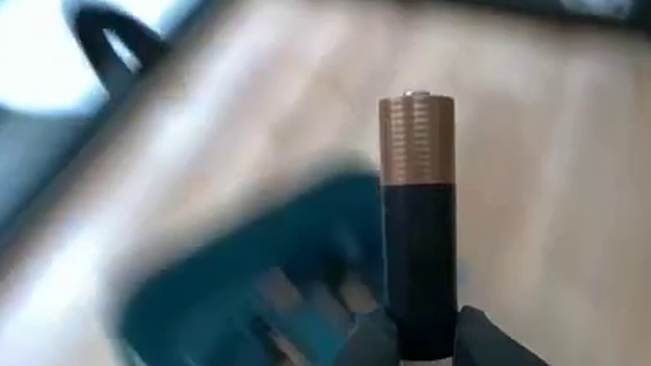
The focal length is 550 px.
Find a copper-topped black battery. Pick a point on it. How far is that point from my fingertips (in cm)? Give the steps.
Where the fingertips would meet: at (430, 338), depth ≈ 11.0 cm
Copper-topped black battery: at (419, 112), depth ≈ 9.9 cm
Ahead = object depth - fingertip depth = 9.9 - 11.0 = -1.1 cm
Right of the fingertips ≈ -0.3 cm
Down from the fingertips ≈ -4.3 cm
Straight-line distance = √(ahead² + right² + down²) = √((-1.1)² + (-0.3)² + (-4.3)²) = 4.4 cm
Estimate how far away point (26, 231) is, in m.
0.350
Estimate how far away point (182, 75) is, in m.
0.424
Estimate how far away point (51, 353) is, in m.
0.303
